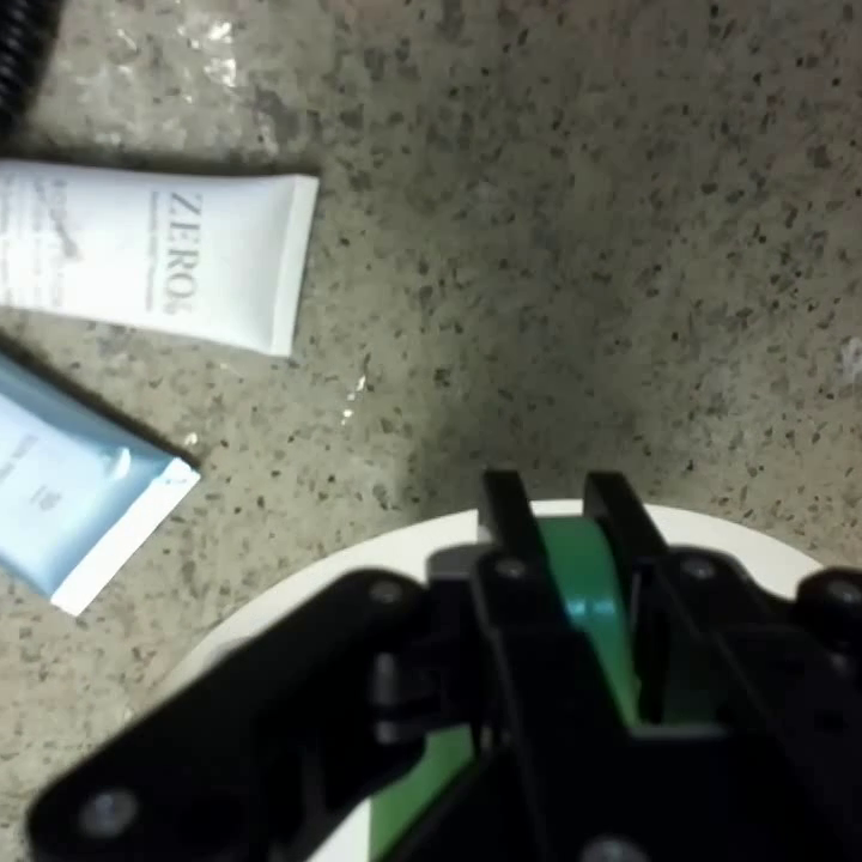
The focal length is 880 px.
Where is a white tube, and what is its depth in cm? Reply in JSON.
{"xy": [162, 253], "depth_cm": 19.3}
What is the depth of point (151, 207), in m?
0.190
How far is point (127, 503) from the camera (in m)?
0.237
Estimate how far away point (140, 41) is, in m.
0.190
